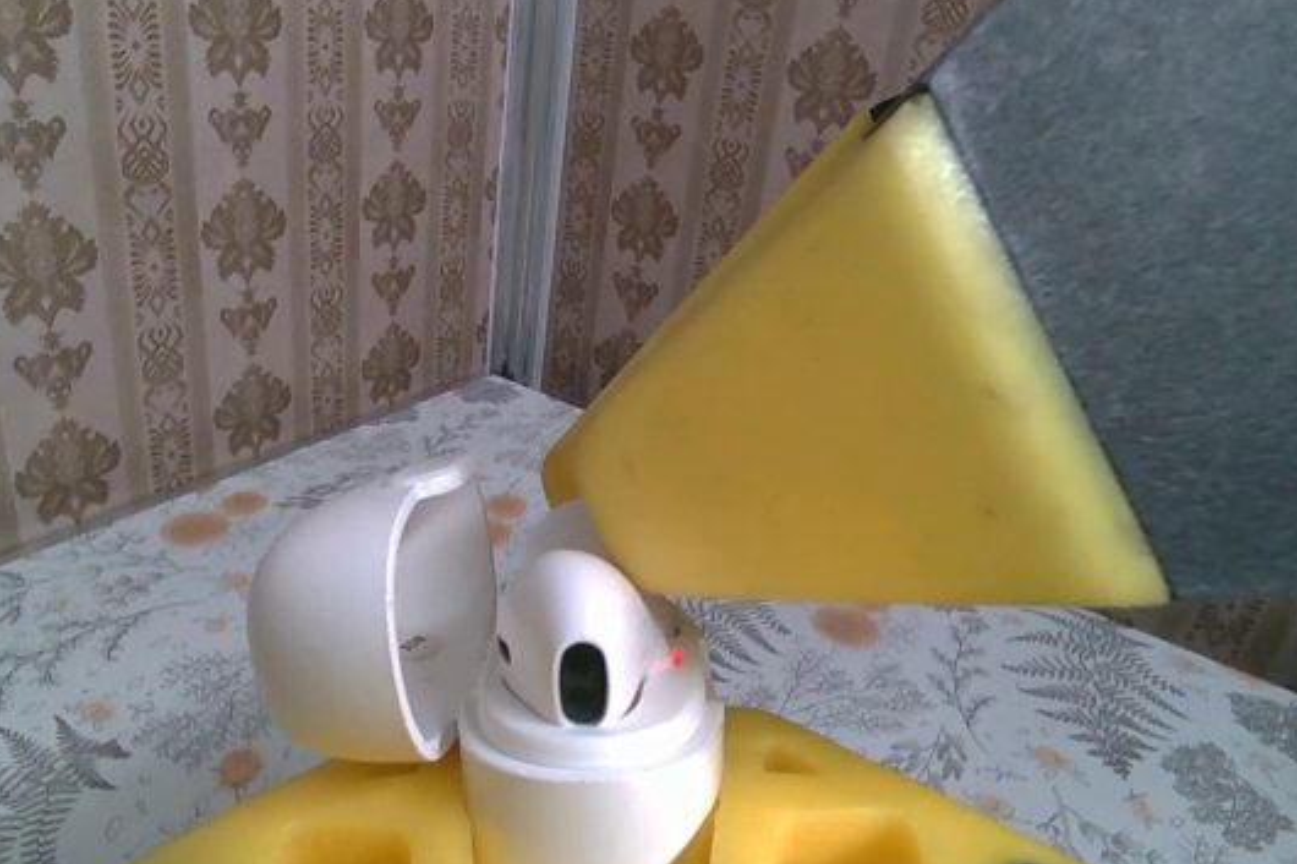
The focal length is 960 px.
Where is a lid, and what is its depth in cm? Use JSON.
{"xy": [373, 600], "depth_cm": 6.6}
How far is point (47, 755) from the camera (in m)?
0.428
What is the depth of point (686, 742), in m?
0.067
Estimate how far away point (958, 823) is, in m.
0.066
